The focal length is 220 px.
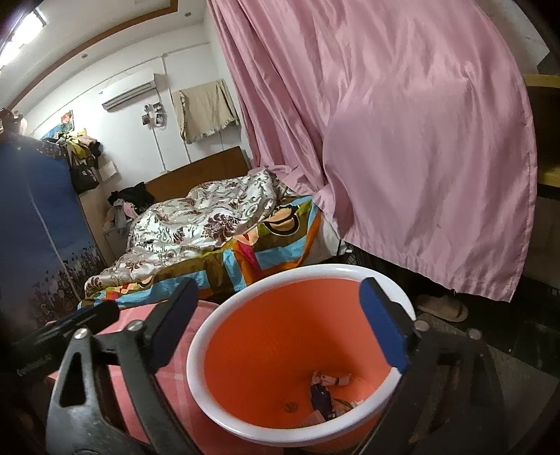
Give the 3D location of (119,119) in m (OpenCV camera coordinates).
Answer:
(-2.082, -1.373, 2.065)

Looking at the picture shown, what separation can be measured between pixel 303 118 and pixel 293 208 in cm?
64.6

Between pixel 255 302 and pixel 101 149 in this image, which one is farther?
pixel 101 149

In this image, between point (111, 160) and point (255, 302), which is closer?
point (255, 302)

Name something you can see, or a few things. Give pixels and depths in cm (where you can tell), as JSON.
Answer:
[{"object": "pink curtain", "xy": [402, 139], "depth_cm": 32.4}, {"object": "blue wardrobe", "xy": [34, 228]}, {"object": "patterned quilt", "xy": [196, 223], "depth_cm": 93.3}, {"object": "slipper", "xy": [443, 306]}]

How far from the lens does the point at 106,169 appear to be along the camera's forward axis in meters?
2.09

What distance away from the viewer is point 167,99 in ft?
7.41

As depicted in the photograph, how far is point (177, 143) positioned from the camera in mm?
2432

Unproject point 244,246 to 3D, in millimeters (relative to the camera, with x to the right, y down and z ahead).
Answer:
(-105, 78, 706)

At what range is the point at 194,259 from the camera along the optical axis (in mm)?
710

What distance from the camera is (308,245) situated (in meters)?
0.71

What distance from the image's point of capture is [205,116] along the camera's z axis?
2.39 metres

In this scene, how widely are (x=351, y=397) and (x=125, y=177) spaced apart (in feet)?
9.88

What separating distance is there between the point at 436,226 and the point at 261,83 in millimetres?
1310

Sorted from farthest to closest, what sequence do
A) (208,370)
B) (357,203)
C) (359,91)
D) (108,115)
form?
(108,115), (357,203), (359,91), (208,370)

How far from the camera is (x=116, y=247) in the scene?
1.90m

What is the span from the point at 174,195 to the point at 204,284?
2083 mm

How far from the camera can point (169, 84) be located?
2220 mm
